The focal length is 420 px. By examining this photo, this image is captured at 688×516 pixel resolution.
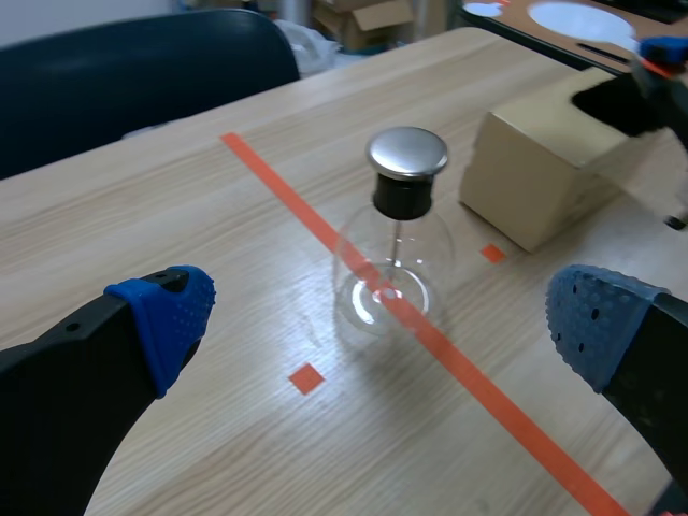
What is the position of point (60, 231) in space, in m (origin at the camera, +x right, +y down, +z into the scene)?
(-0.281, -0.034, 0.411)

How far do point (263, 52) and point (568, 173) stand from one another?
1.530 ft

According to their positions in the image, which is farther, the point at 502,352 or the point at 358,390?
the point at 502,352

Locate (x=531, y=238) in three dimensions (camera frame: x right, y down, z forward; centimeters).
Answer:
(17.4, -2.7, 39.7)

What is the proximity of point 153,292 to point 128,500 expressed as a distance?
0.249 m

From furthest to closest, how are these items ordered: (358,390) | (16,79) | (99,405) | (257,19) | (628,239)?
(257,19) > (16,79) > (628,239) > (358,390) > (99,405)

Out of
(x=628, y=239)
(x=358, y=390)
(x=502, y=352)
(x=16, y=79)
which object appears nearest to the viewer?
(x=358, y=390)

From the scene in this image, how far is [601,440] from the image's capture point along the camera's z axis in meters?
0.298

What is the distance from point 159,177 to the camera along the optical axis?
0.465 meters

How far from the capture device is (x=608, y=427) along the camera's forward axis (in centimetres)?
30.4

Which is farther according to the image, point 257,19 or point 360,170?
point 257,19

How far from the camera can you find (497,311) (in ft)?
1.203

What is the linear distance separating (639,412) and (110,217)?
46.0 centimetres

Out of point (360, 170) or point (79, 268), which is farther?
point (360, 170)

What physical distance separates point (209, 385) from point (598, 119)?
40.1 centimetres

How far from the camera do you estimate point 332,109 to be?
1.855ft

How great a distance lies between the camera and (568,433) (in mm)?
300

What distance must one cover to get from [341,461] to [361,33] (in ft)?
7.292

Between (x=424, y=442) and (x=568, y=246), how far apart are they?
9.92 inches

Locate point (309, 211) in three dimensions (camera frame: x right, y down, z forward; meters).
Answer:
(-0.040, -0.057, 0.439)

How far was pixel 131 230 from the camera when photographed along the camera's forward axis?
414 millimetres

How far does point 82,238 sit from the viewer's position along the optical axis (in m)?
0.407

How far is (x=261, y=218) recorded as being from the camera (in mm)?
430
